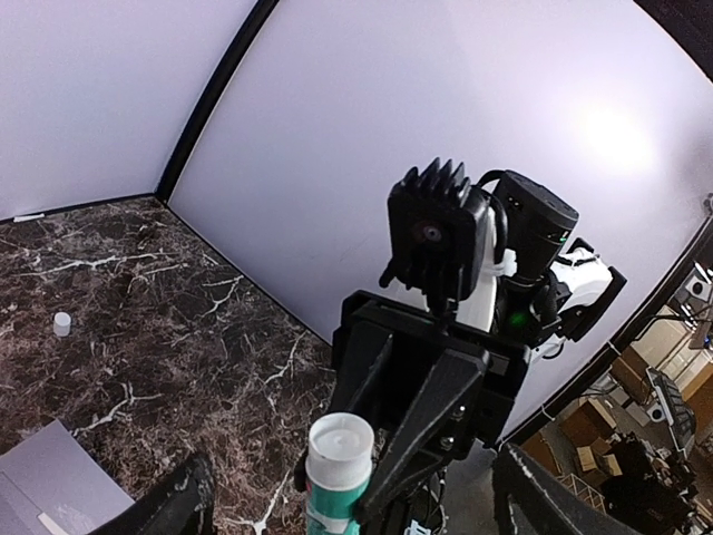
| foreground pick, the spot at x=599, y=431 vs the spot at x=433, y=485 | the spot at x=433, y=485 |
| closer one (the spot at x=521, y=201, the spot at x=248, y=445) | the spot at x=521, y=201 |
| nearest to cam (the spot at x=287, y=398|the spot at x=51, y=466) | the spot at x=51, y=466 |
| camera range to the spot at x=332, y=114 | 28.2 inches |
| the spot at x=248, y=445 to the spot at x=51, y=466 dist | 10.1 inches |
